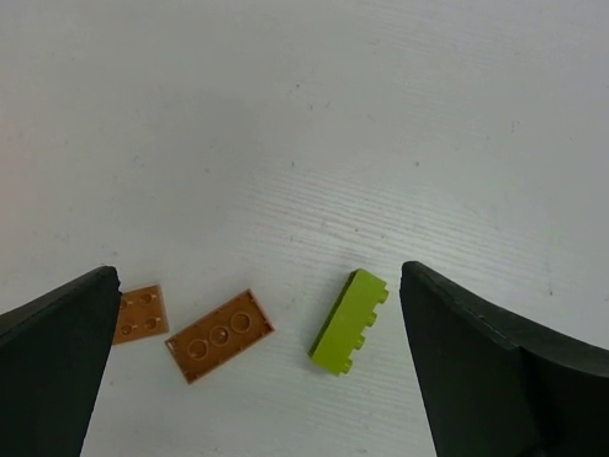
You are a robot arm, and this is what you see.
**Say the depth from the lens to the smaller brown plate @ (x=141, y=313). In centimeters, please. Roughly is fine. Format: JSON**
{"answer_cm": 31}

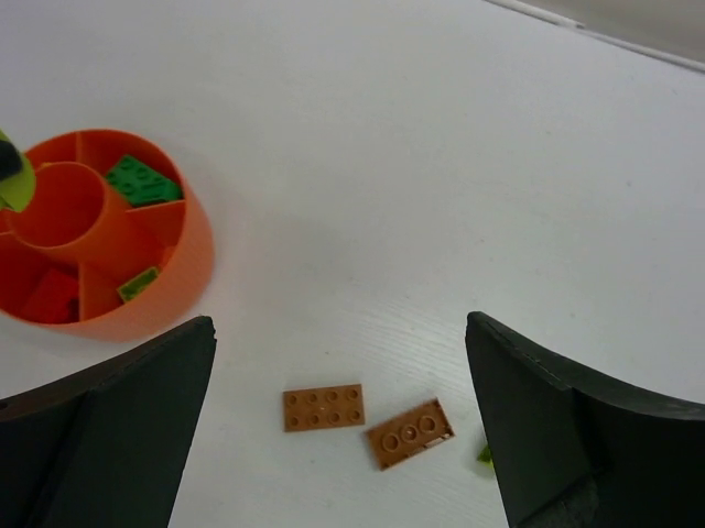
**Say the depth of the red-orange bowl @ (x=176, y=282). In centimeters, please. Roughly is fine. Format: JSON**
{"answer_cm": 30}

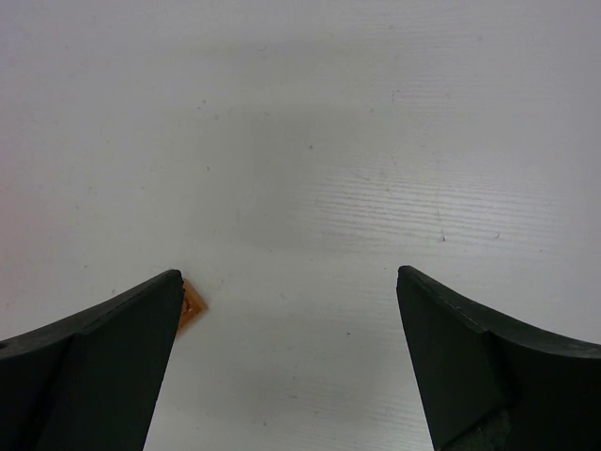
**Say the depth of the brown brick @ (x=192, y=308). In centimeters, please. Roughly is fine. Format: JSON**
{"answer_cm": 29}

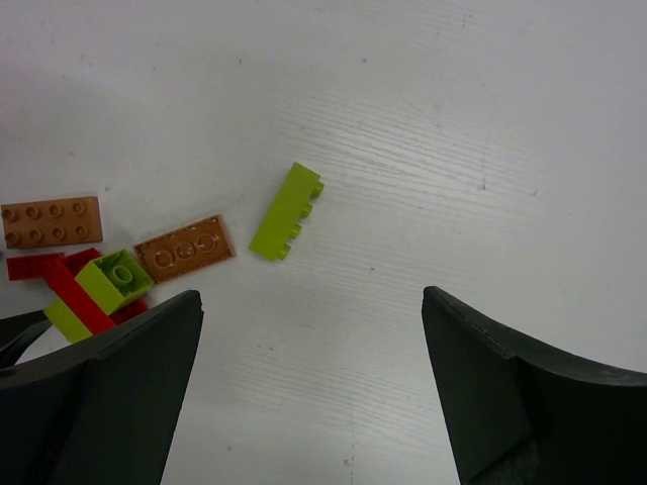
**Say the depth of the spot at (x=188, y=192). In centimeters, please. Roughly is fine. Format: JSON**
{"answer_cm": 28}

